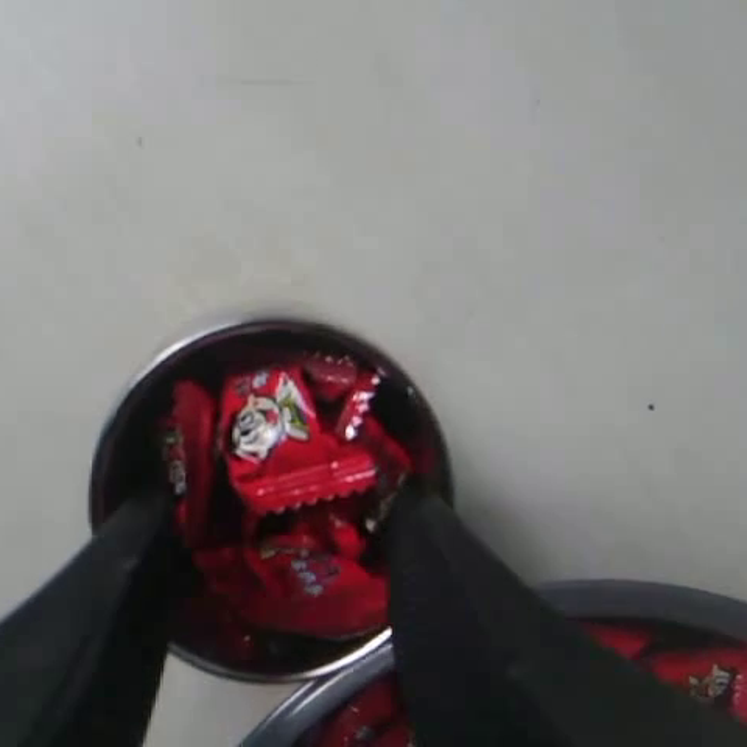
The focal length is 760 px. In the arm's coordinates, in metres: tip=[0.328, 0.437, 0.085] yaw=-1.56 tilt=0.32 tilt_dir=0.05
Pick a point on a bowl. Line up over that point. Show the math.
Bowl: at (126, 459)
Spot straight below the gripper: (285, 507)
Error right in the image ≈ -0.030 m
Error up in the image ≈ 0.007 m
Image right, in the arm's axes = (cos(yaw), sin(yaw)) = (cos(-1.56), sin(-1.56)) = (0.011, -1.000)
Image up, in the arm's axes = (-sin(yaw), cos(yaw)) = (1.000, 0.011)
Move = error right × image right + error up × image up = -0.030 × (0.011, -1.000) + 0.007 × (1.000, 0.011) = (0.007, 0.030) m
New position = tip + move = (0.328, 0.437) + (0.007, 0.030) = (0.335, 0.467) m
Length of the move = √(0.007² + 0.030²) = 0.031 m
Lined up before the move (within 0.02 m)? 0.031 ≥ 0.02, so no
